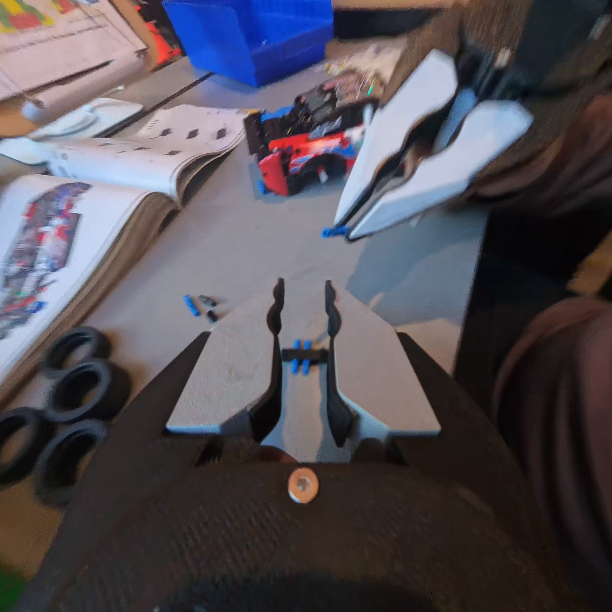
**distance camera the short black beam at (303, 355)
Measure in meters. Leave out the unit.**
0.184

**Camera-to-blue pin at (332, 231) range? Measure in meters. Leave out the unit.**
0.139

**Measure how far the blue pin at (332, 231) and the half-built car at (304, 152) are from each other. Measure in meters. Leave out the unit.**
0.174

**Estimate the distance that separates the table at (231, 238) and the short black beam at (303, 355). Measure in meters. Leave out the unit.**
0.156

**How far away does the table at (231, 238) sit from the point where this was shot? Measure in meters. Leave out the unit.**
0.270

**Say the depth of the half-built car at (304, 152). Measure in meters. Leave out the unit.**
0.266

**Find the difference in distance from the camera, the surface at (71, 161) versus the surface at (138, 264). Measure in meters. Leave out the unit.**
0.057

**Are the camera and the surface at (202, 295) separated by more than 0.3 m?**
no

